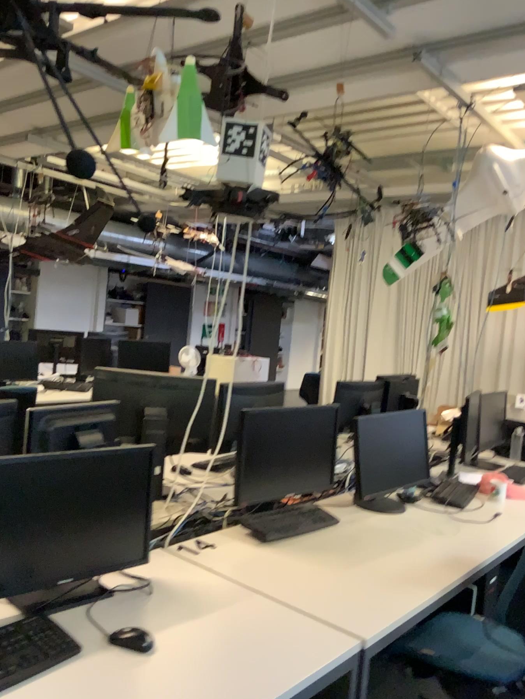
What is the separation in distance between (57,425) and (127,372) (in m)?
0.67

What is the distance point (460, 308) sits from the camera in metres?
4.70

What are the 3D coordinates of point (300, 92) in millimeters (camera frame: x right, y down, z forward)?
(210, -1445, 3470)

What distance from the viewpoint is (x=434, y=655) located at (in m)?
2.18

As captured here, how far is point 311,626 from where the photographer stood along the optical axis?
1685 mm

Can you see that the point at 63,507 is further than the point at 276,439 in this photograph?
No

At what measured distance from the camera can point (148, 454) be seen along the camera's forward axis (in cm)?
196

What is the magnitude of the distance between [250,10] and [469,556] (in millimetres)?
2379

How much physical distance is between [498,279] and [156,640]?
3448 mm

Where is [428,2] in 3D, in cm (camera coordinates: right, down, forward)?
(64, -135, 240)

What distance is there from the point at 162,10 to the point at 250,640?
1482 millimetres

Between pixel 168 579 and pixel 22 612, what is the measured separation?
1.43ft

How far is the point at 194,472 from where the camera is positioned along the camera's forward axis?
2.97 m

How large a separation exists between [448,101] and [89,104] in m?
2.40

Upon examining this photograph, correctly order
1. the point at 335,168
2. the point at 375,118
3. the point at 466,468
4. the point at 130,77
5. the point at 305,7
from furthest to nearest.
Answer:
the point at 375,118 → the point at 466,468 → the point at 305,7 → the point at 335,168 → the point at 130,77

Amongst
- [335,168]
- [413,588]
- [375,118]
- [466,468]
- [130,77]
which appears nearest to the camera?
[130,77]

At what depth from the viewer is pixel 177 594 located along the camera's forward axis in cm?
180

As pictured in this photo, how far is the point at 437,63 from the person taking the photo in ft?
9.56

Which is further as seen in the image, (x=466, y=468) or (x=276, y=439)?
(x=466, y=468)

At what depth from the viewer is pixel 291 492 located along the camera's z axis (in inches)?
99.4

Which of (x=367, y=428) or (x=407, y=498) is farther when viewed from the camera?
(x=407, y=498)

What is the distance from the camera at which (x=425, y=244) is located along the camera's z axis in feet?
13.4

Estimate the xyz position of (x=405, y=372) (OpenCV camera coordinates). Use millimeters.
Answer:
(1010, 164, 4413)
